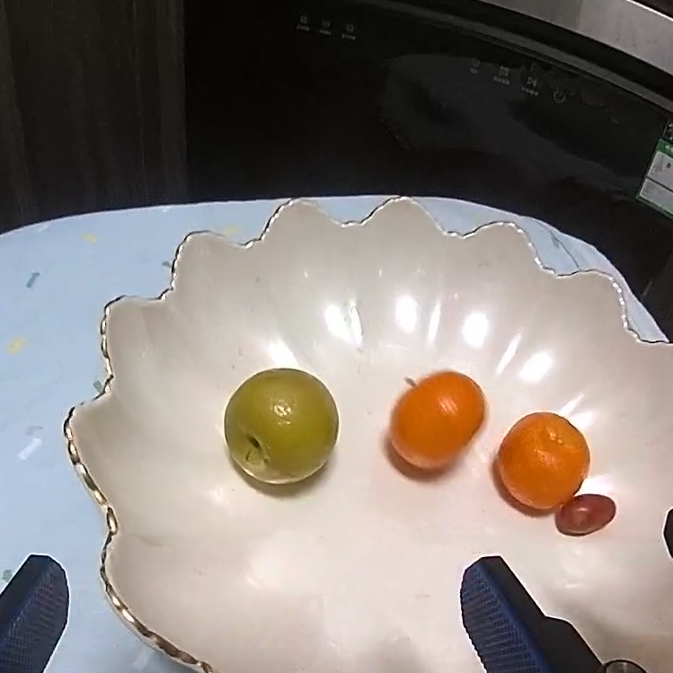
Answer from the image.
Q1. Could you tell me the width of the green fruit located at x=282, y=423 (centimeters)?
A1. 4.6

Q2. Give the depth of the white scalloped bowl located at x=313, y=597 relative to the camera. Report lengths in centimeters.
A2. 20.8

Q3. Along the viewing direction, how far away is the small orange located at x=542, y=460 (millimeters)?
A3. 215

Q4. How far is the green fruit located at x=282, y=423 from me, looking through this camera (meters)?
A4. 0.213

